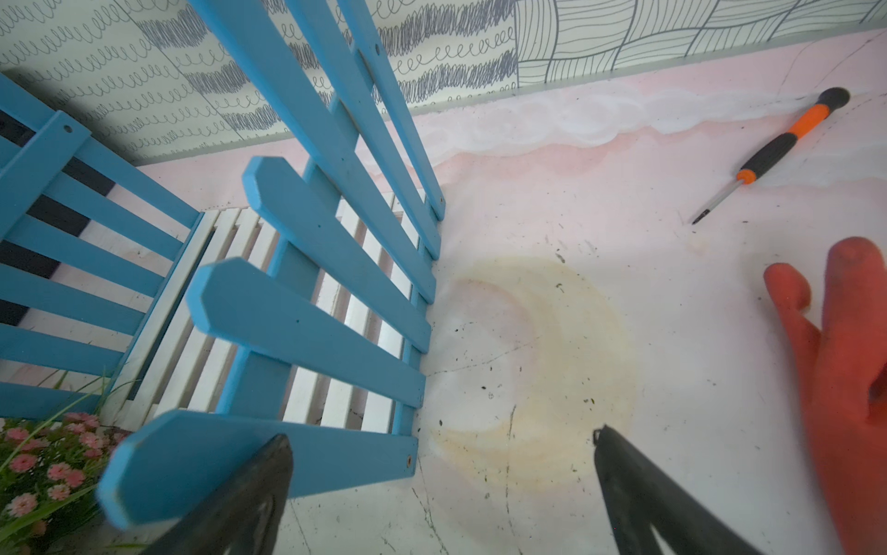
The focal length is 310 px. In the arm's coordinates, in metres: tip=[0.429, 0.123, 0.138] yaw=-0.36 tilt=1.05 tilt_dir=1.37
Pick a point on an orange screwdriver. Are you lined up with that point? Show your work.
Orange screwdriver: pixel (762, 158)
Going straight down, the gripper lands at: (488, 466)
Gap right in the picture ≈ 0.209 m
Gap up in the picture ≈ 0.175 m
Picture right, in the arm's axes = (cos(yaw), sin(yaw)) = (cos(-0.36), sin(-0.36)) = (0.936, -0.352)
Picture up, in the arm's axes = (-sin(yaw), cos(yaw)) = (0.352, 0.936)
Move = gap right × picture right + gap up × picture up = 0.209 × (0.936, -0.352) + 0.175 × (0.352, 0.936) = (0.257, 0.090) m
Goal = tip + move = (0.429, 0.123) + (0.257, 0.090) = (0.686, 0.213) m
Distance to move = √(0.257² + 0.090²) = 0.272 m
Lined up (within 0.02 m)? 0.272 ≥ 0.02, so no
